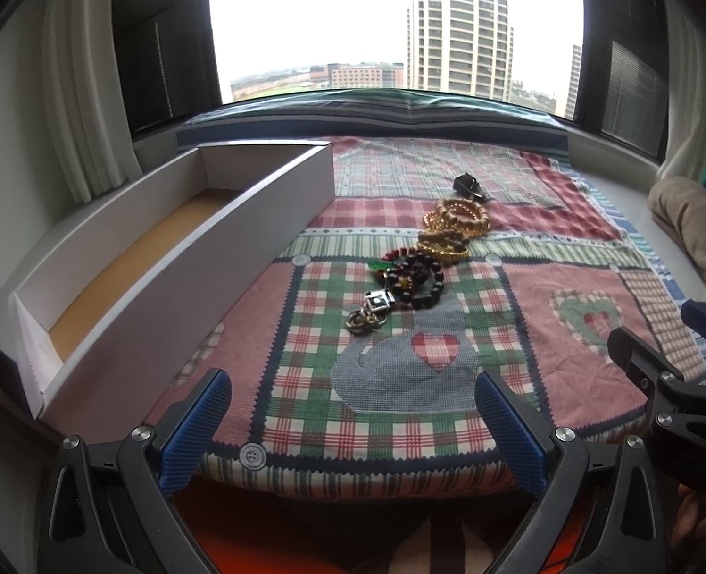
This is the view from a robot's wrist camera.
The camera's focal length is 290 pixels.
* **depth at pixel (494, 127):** 64.5 centimetres.
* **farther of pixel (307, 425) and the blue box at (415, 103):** No blue box visible.
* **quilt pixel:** (566, 306)
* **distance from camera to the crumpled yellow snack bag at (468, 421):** No crumpled yellow snack bag in this image.
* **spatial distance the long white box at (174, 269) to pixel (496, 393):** 24.0 centimetres.
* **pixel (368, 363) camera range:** 24.4 centimetres.
